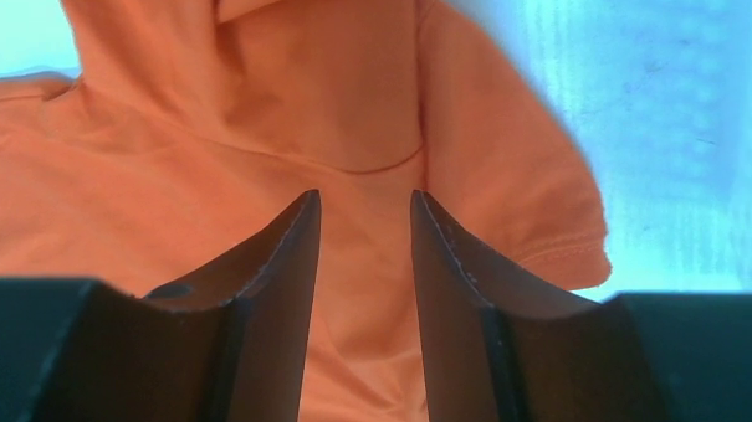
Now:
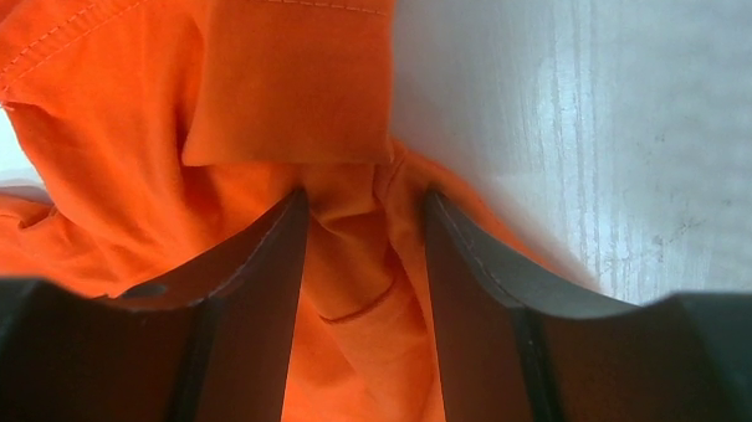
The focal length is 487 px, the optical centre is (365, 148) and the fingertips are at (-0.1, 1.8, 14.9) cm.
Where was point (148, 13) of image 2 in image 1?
out of view
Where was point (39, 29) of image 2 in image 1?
out of view
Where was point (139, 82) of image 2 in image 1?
out of view
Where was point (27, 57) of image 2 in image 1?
out of view
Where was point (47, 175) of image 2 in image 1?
[81, 37]
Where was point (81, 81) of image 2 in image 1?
out of view
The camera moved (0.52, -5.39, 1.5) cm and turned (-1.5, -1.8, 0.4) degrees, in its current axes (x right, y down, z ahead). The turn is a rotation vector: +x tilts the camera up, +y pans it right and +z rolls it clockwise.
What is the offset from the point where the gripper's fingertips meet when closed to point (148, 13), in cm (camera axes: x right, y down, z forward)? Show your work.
Match in image 1: out of view, so can't triangulate
Depth ≈ 13.3 cm
Right of the camera = (x - centre x) * depth / focal length = (148 - 365) * 13.3 / 487 = -5.9 cm
Down from the camera = (y - centre y) * depth / focal length = (13 - 148) * 13.3 / 487 = -3.7 cm
From the fingertips = (right, down, depth) - fingertips = (-5.9, -3.7, 13.3) - (-0.1, 1.8, 14.9) = (-5.8, -5.5, -1.6) cm
Would closing now pinch that exact spot? no
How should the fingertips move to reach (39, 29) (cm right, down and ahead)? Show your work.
Match in image 1: out of view, so can't triangulate
Depth ≈ 13.8 cm
Right of the camera ≈ -9.4 cm
Down from the camera ≈ -3.4 cm
From the fingertips = (right, down, depth) - fingertips = (-9.4, -3.4, 13.8) - (-0.1, 1.8, 14.9) = (-9.3, -5.2, -1.1) cm
Would closing now pinch that exact spot? no
